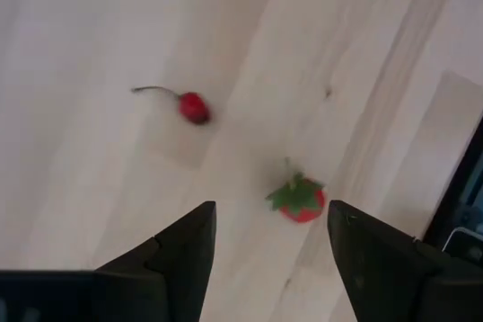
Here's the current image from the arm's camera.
Q1. If the image is given a quarter turn clockwise, would the strawberry at column 298, row 201 end up above or below the cherry-like fruit at column 192, row 106?
A1. Below

Q2. A caption banner slides in from one edge of the photo. From which edge, bottom or top, must it come to cover the cherry-like fruit at column 192, row 106 before the strawberry at column 298, row 201?
A2. Top

Q3. After rotating the frame by 180°, which direction from the cherry-like fruit at column 192, row 106, left or right, would you look to find the strawberry at column 298, row 201?
A3. Left

